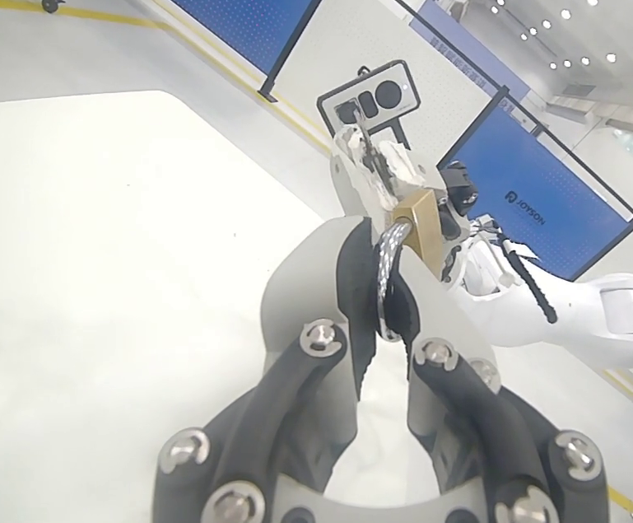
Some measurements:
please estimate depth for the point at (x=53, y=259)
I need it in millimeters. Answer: 366
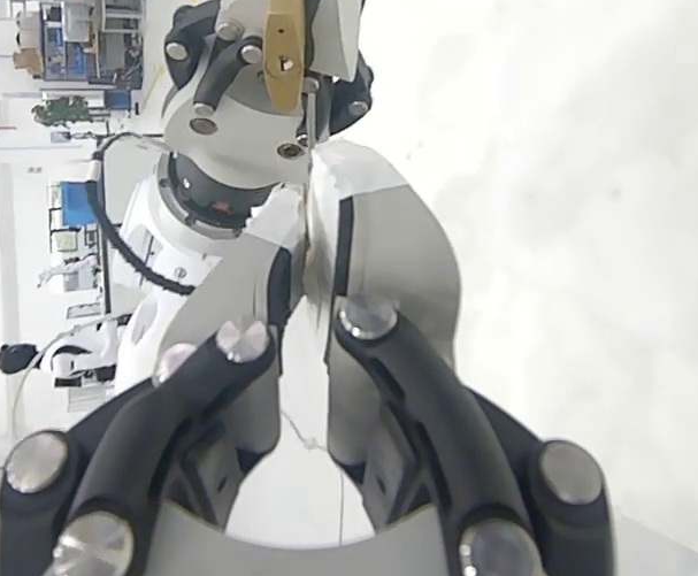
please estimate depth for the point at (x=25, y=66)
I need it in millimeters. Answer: 4730
